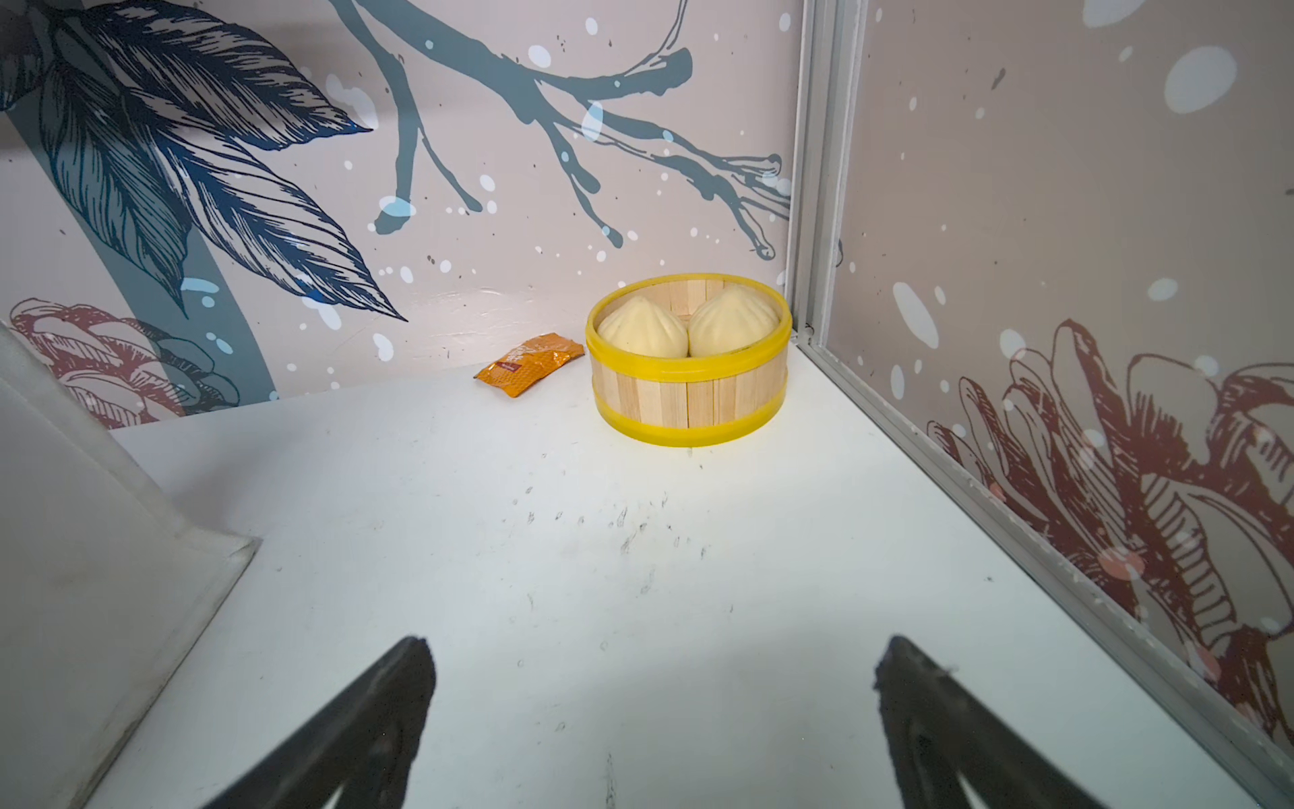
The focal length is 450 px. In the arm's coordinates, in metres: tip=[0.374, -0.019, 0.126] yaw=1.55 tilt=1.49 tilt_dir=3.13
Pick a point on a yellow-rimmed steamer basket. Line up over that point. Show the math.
Yellow-rimmed steamer basket: pixel (689, 392)
Going straight down, the gripper lands: below the picture
Error right in the picture ≈ 0.023 m
Error up in the picture ≈ 0.217 m
Picture right, in the arm's axes = (cos(yaw), sin(yaw)) = (cos(1.55), sin(1.55)) = (0.021, 1.000)
Picture up, in the arm's axes = (-sin(yaw), cos(yaw)) = (-1.000, 0.021)
Move = error right * picture right + error up * picture up = 0.023 * (0.021, 1.000) + 0.217 * (-1.000, 0.021) = (-0.217, 0.028) m
New position = tip + move = (0.374, -0.019) + (-0.217, 0.028) = (0.157, 0.009) m
Distance to move = sqrt((-0.217)^2 + 0.028^2) = 0.219 m
Already lined up (within 0.02 m)? 0.219 >= 0.02, so no
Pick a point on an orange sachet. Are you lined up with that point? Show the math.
Orange sachet: pixel (530, 363)
Going straight down, the gripper lands: below the picture
Error right in the picture ≈ -0.122 m
Error up in the picture ≈ 0.331 m
Picture right, in the arm's axes = (cos(yaw), sin(yaw)) = (cos(1.55), sin(1.55)) = (0.021, 1.000)
Picture up, in the arm's axes = (-sin(yaw), cos(yaw)) = (-1.000, 0.021)
Move = error right * picture right + error up * picture up = -0.122 * (0.021, 1.000) + 0.331 * (-1.000, 0.021) = (-0.334, -0.115) m
New position = tip + move = (0.374, -0.019) + (-0.334, -0.115) = (0.040, -0.134) m
Distance to move = sqrt((-0.334)^2 + (-0.115)^2) = 0.353 m
Lined up (within 0.02 m)? 0.353 >= 0.02, so no
